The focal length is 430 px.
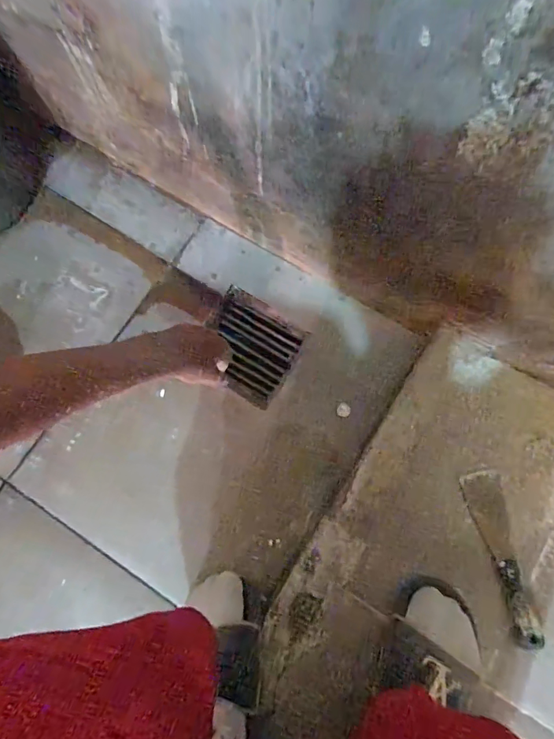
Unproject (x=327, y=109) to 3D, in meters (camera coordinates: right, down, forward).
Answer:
(0.043, -0.224, 0.372)

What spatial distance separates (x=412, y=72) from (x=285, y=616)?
0.572 metres

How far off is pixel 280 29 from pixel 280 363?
432 millimetres

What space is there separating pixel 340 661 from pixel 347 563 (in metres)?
0.105

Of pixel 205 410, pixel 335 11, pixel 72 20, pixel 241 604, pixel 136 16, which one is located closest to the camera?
pixel 335 11

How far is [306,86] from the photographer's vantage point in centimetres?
36.1

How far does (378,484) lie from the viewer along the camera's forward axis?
1.836 ft

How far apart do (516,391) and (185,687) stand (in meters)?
0.513

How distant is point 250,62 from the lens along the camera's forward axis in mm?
373

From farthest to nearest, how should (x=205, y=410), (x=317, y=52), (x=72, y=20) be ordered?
(x=205, y=410) > (x=72, y=20) > (x=317, y=52)

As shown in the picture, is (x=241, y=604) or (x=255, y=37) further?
(x=241, y=604)

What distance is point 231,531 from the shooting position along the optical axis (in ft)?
1.989

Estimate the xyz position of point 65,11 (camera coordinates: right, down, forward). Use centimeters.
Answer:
(-21.9, -37.1, 44.8)

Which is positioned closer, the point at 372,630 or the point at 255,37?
the point at 255,37

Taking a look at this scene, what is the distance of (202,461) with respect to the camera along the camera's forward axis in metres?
0.639

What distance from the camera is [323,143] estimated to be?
412 mm

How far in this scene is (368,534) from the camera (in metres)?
0.547

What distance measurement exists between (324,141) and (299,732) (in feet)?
2.030

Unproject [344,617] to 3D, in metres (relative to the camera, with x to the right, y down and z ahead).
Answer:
(0.082, 0.298, 0.519)

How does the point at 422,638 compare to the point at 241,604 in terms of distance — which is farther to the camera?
the point at 241,604

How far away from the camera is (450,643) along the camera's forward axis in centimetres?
49.3

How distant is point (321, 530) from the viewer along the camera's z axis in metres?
0.564

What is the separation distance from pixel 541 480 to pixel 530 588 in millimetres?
132
